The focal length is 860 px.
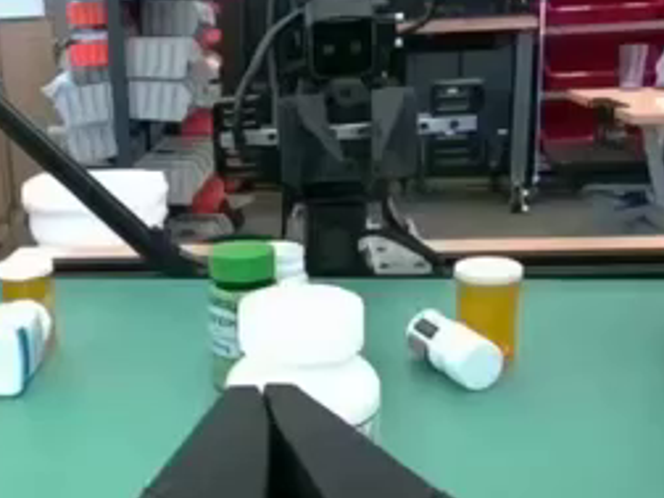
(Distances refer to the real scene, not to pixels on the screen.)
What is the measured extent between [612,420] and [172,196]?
2597 millimetres

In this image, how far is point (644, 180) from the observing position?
384.6cm

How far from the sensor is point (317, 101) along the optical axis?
566 mm

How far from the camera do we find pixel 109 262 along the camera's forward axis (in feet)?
2.587

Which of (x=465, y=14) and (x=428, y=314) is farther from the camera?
(x=465, y=14)

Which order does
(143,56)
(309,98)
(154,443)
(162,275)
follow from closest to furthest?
(154,443)
(309,98)
(162,275)
(143,56)

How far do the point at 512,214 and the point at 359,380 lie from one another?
361.9 cm

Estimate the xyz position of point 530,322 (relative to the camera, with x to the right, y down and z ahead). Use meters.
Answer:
(0.146, 0.057, 0.683)

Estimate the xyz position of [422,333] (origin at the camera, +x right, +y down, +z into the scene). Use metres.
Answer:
(0.059, 0.058, 0.604)

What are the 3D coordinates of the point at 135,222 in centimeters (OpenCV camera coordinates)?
(-17.9, -2.4, 75.5)

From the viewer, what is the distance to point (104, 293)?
744mm

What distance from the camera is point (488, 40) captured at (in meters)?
4.190

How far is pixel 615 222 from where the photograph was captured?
11.824 feet

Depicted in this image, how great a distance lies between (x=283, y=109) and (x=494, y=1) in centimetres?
379.0

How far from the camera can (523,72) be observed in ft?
13.126

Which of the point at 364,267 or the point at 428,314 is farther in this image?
the point at 364,267

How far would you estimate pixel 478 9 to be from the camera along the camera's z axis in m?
4.140

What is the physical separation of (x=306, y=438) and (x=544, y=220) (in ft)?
12.204

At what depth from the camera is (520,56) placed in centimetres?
399.6

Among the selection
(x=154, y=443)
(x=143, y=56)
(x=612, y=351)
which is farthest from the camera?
(x=143, y=56)

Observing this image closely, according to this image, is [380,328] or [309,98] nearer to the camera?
[309,98]

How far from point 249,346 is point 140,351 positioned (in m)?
0.299

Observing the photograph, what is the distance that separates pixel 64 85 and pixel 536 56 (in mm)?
2189
